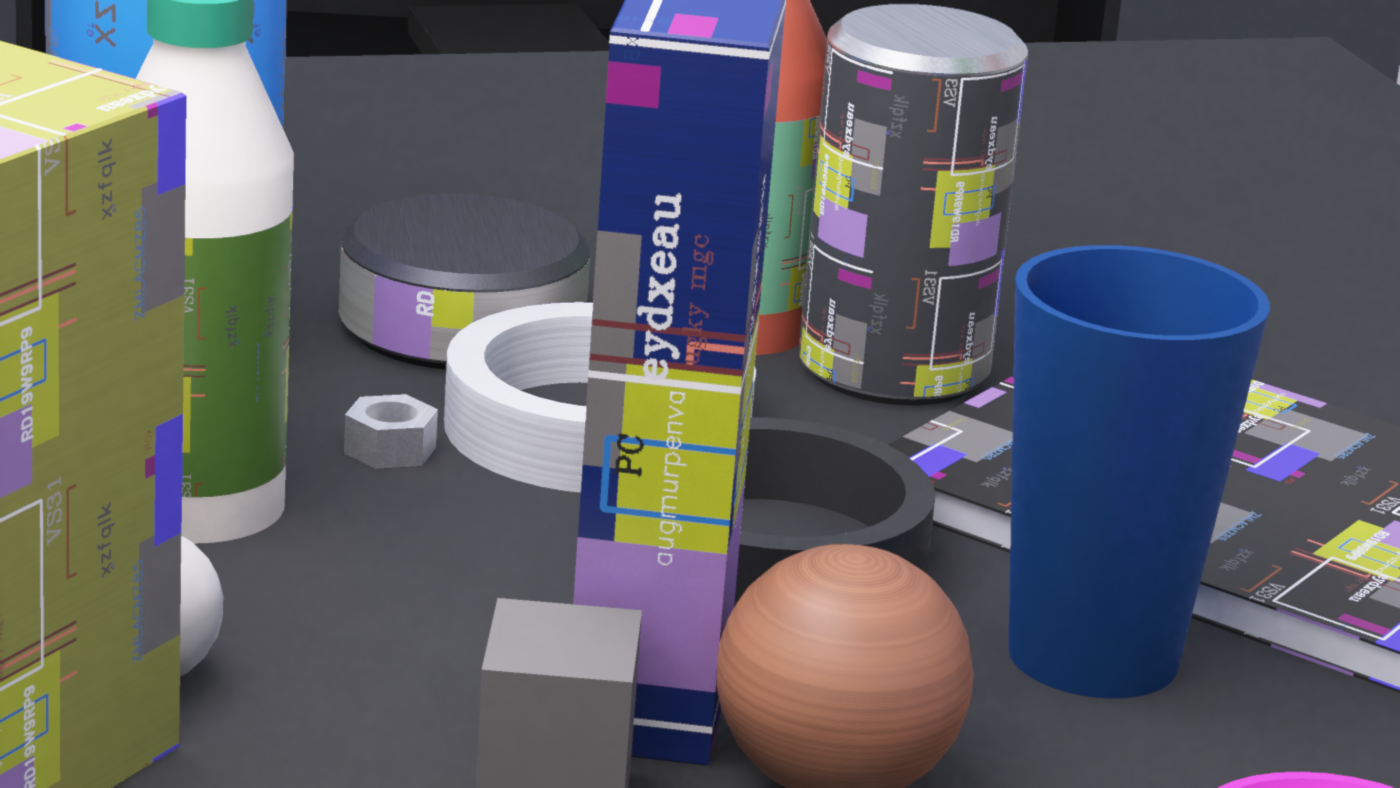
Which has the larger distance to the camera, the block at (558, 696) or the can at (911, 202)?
The can.
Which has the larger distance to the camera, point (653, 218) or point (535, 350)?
Point (535, 350).
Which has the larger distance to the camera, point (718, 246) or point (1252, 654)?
Point (1252, 654).
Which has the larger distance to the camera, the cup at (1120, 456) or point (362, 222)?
Point (362, 222).
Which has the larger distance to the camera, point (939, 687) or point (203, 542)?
Point (203, 542).
